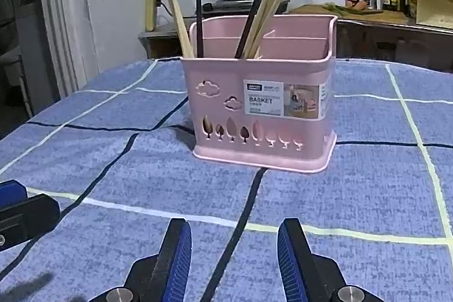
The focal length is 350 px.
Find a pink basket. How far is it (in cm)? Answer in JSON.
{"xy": [263, 110], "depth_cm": 33.1}
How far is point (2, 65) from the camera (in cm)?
228.0
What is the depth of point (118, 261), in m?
0.247
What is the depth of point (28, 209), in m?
0.141
